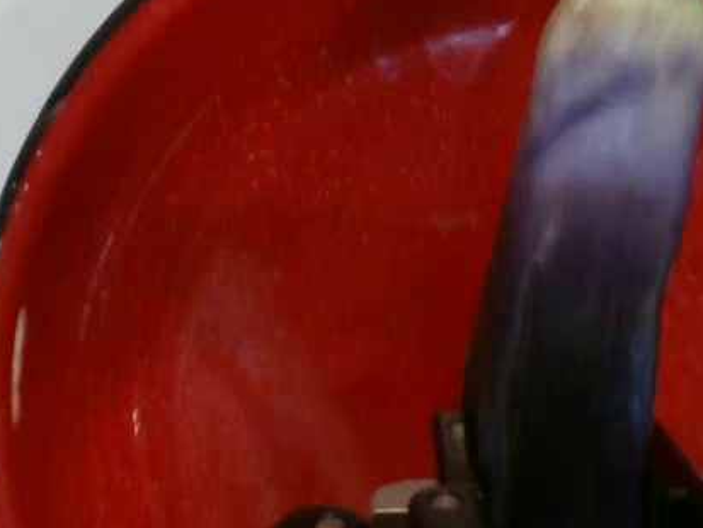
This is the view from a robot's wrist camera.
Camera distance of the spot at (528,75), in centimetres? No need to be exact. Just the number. 24
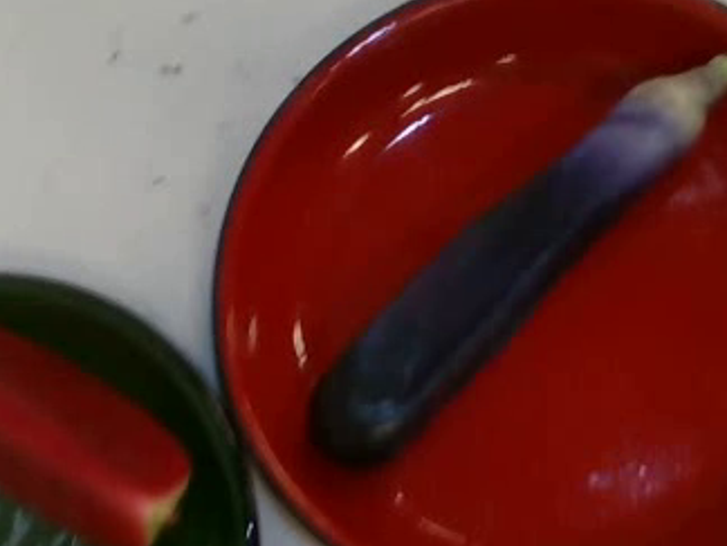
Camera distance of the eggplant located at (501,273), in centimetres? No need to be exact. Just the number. 50
